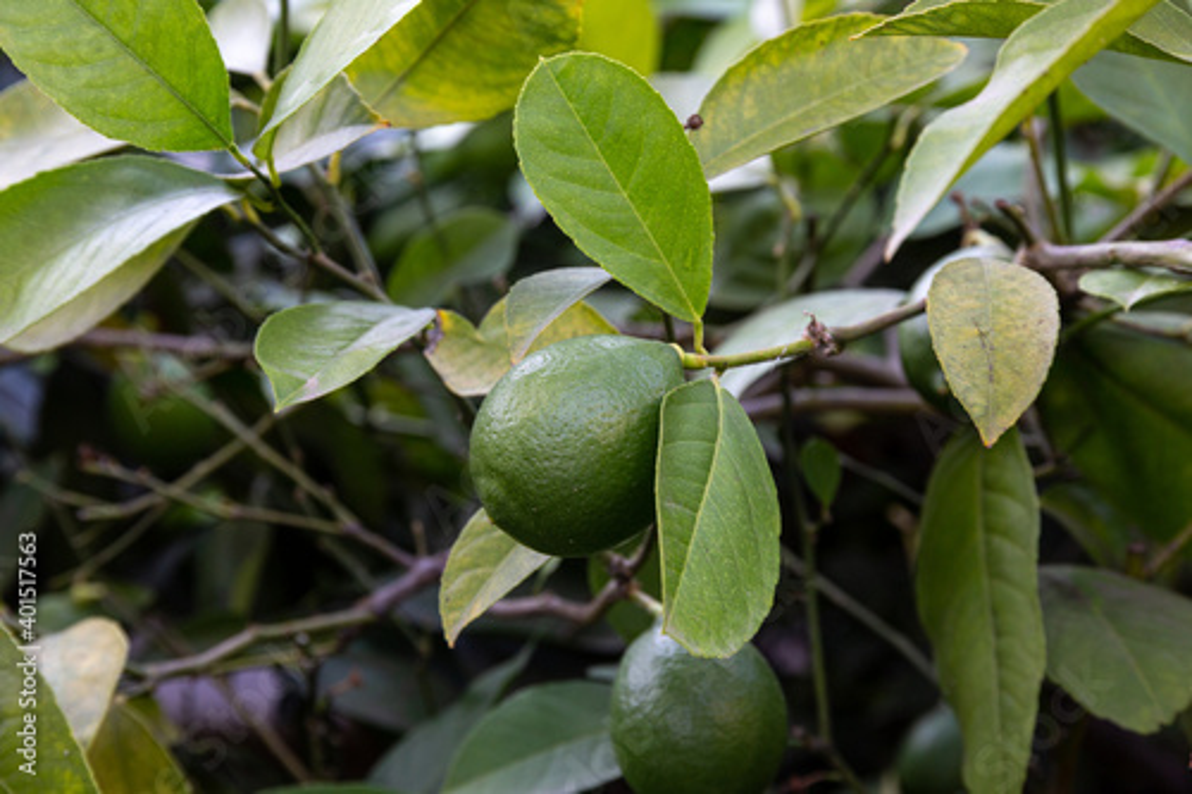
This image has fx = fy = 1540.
dist the pale yellow-green leaf at x=992, y=337 to the green leaf at x=714, y=520: 8.9 cm.
camera range to the green lime fruit at x=573, y=442: 34.9 cm.
required jaw opening for the green lime fruit at x=573, y=442: 5.3 cm.
the leaf midrib at x=625, y=194 end-to-end length: 6.9 cm.
longest side of the pale yellow-green leaf at x=992, y=337: 4.4 cm.
